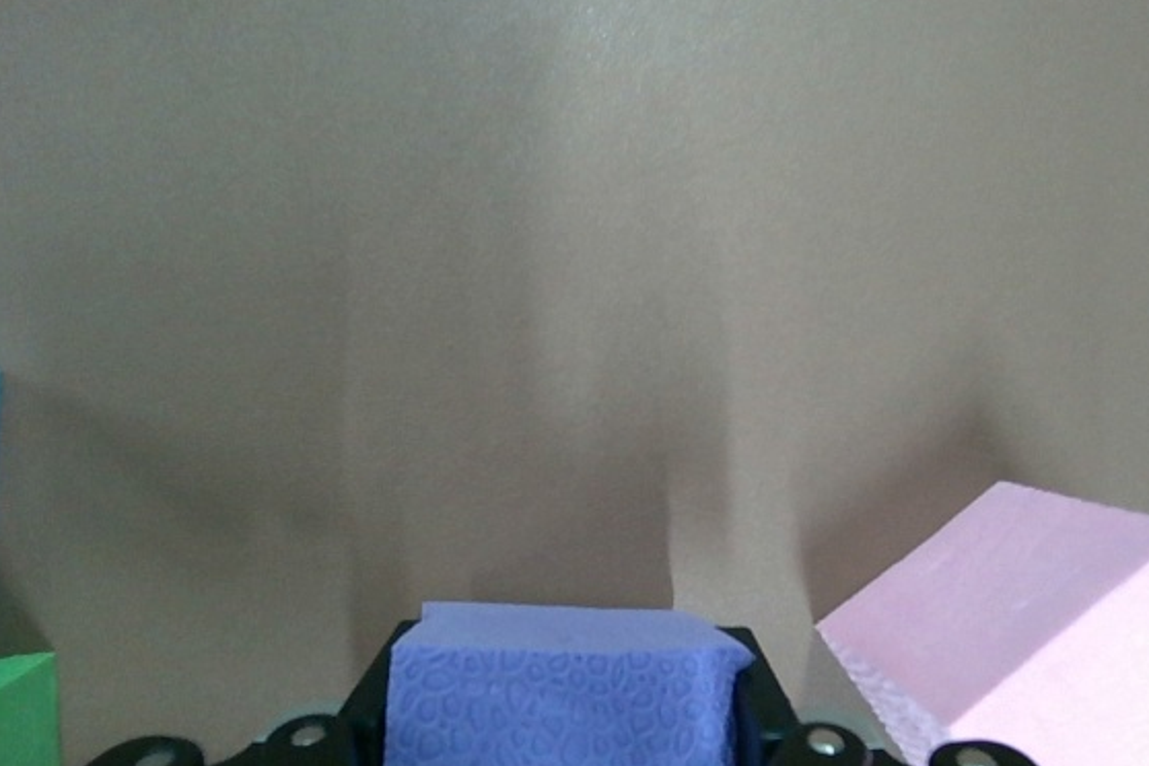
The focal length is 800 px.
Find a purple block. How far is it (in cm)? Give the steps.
Location: (561, 732)
Edges: (386, 737), (733, 751)
Span in the image = √((733 - 386)² + (751 - 737)²) = 347 px
Physical span ≈ 5.5 cm
Depth = focal length · physical span / span in the image = 800 · 5.5 / 347 = 12.7 cm
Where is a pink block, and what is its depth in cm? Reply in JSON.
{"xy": [1063, 651], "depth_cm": 14.6}
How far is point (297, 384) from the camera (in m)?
0.18
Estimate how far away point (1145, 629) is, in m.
0.15
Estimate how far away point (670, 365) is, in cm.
19.1
